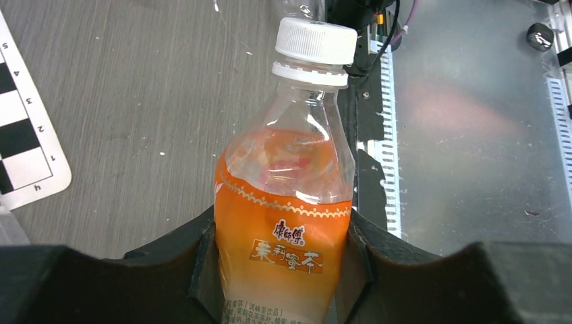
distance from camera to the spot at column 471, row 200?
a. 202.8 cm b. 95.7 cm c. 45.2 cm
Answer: c.
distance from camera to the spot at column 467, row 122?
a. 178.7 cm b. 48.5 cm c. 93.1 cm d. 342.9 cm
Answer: b.
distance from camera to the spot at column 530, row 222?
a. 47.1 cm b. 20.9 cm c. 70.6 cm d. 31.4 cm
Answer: a.
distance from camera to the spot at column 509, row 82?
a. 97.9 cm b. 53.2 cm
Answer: b.
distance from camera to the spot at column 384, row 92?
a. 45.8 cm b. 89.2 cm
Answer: a.
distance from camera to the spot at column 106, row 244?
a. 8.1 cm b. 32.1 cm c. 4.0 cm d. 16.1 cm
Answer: b.
